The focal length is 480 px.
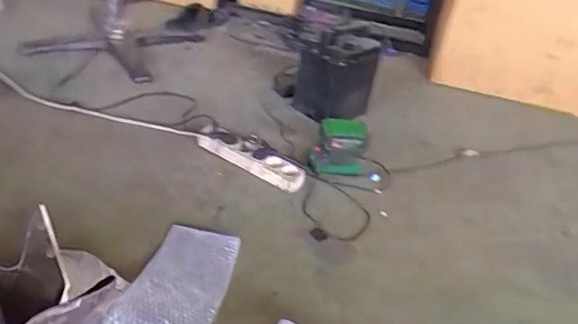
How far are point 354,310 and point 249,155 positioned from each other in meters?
0.44

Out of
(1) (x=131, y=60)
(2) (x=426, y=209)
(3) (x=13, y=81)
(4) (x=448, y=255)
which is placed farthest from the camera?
(1) (x=131, y=60)

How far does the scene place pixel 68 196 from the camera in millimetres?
989

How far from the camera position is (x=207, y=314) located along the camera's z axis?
79.6 centimetres

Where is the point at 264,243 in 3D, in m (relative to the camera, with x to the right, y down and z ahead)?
(-0.049, 0.159, 0.942)

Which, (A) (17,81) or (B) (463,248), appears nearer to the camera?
(B) (463,248)

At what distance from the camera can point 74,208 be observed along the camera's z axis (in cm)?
96.2

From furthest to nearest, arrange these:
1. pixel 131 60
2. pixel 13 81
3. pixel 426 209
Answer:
pixel 131 60
pixel 13 81
pixel 426 209

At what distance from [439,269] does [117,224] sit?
25.06 inches

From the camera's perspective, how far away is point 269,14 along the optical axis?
1905 mm

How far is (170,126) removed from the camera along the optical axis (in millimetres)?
1232

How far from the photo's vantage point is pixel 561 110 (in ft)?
5.49

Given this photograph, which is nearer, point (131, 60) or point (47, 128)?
point (47, 128)

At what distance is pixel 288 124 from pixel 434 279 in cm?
57.1

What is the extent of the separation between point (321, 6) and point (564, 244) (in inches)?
54.07

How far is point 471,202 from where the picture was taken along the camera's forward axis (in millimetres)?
1189

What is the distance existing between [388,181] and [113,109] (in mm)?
771

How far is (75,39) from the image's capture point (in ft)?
5.17

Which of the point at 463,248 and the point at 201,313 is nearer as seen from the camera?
the point at 201,313

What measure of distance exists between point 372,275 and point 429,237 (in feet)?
0.67

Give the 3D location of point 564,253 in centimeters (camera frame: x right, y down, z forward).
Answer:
(60.6, 20.2, 106.2)

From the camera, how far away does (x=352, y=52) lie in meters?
1.28

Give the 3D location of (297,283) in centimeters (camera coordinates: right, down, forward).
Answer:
(1.6, 22.0, 87.7)
